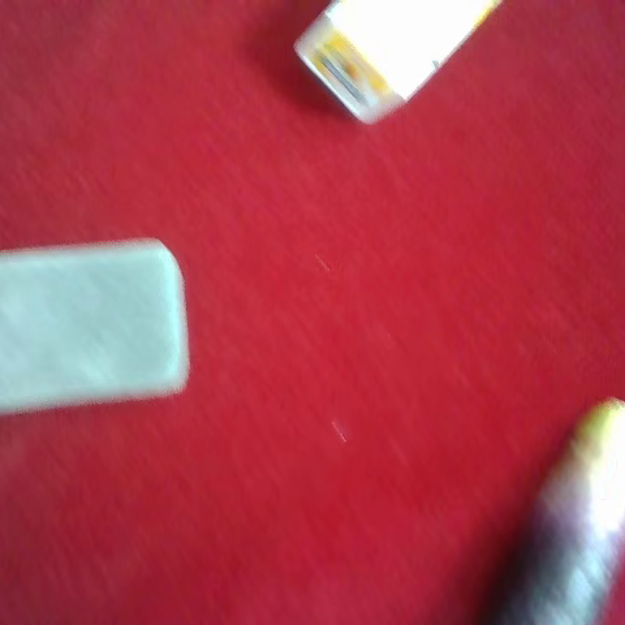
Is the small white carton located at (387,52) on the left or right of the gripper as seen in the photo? Right.
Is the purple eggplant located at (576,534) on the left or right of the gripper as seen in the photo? Right.
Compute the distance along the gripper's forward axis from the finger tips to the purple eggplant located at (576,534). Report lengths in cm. 17.2 centimeters.
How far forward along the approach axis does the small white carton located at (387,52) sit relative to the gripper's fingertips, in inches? 8.9 inches.
